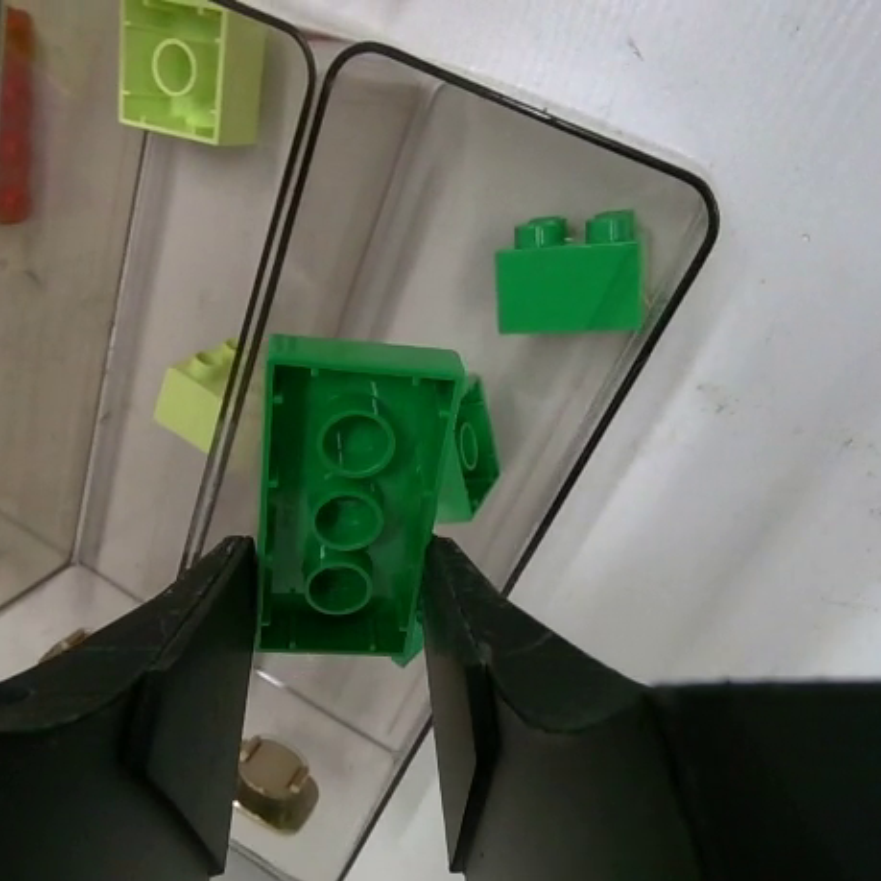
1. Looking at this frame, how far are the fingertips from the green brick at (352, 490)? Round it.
approx. 3 centimeters
